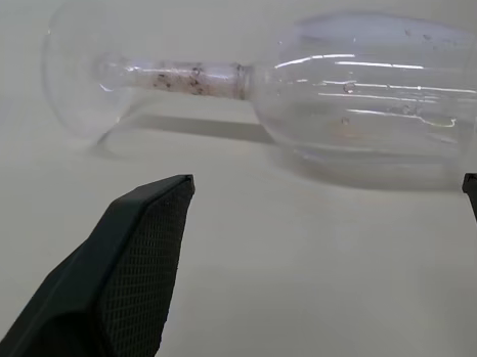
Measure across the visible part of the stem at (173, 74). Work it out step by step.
Physical size ~ 1.5 cm
Edge pixels: (172, 91), (174, 62)
Apparent size = sqrt((174 - 172)**2 + (91 - 62)**2) = 29 px
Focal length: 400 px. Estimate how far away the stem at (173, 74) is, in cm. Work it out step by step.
Distance = focal length * physical size / apparent size = 400 * 1.5 / 29 = 20.7 cm
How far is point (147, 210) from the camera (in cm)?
7.4
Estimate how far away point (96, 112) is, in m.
0.22
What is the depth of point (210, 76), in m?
0.19
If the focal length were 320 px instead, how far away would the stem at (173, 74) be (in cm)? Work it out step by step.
Distance = focal length * physical size / apparent size = 320 * 1.5 / 29 = 16.6 cm
